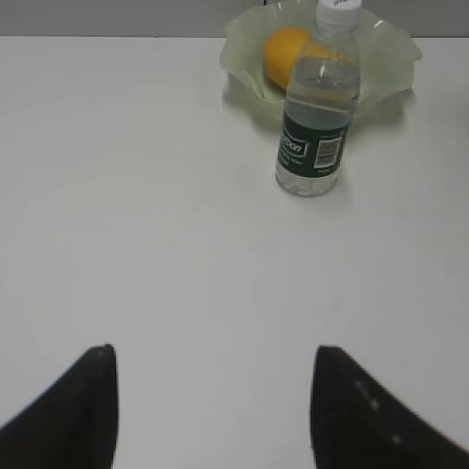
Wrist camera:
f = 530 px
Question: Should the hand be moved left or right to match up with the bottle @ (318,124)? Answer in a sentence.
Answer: Relative to the gripper, the bottle @ (318,124) is on the right.

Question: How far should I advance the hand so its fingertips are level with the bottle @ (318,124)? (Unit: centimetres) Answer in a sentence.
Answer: The fingertips would come level with the bottle @ (318,124) after a forward move of 34.4cm.

